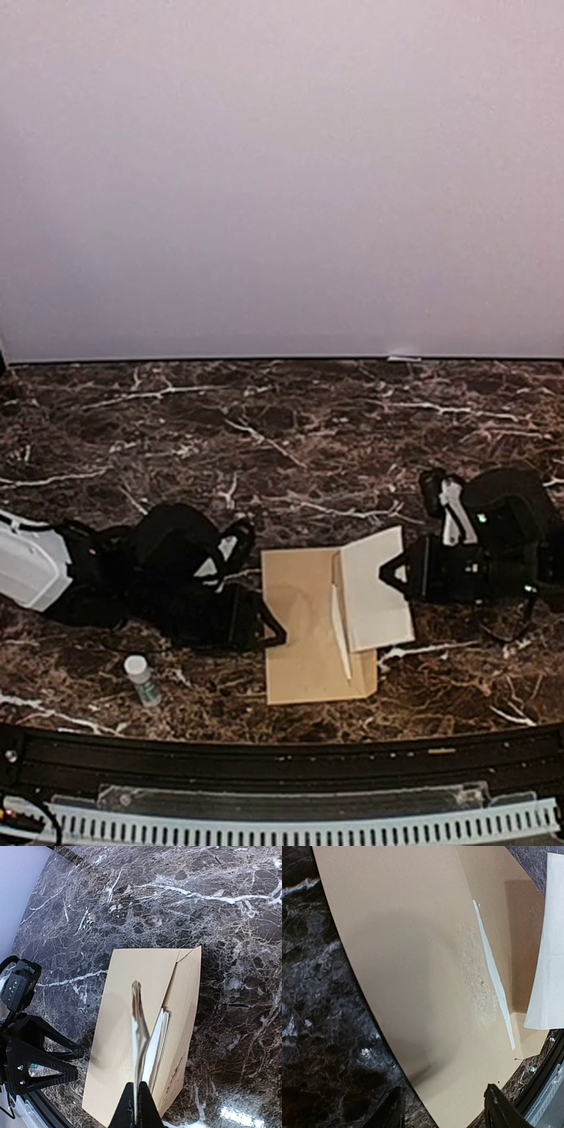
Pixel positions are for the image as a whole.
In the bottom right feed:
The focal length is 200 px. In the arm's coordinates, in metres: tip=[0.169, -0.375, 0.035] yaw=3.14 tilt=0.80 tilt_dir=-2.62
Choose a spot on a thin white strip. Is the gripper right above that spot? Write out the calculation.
Thin white strip: pixel (496, 980)
Where the gripper would land: (421, 1080)
Gap right in the image: about 0.067 m
Gap up in the image: about 0.055 m
Image right, in the arm's axes = (cos(yaw), sin(yaw)) = (cos(3.14), sin(3.14)) = (-1.000, 0.002)
Image up, in the arm's axes = (-sin(yaw), cos(yaw)) = (-0.002, -1.000)
Move = gap right * image right + gap up * image up = 0.067 * (-1.000, 0.002) + 0.055 * (-0.002, -1.000) = (-0.067, -0.055) m
New position = tip + move = (0.169, -0.375) + (-0.067, -0.055) = (0.102, -0.430) m
Distance to move = sqrt((-0.067)^2 + (-0.055)^2) = 0.087 m
Lined up (within 0.02 m)? 0.087 >= 0.02, so no
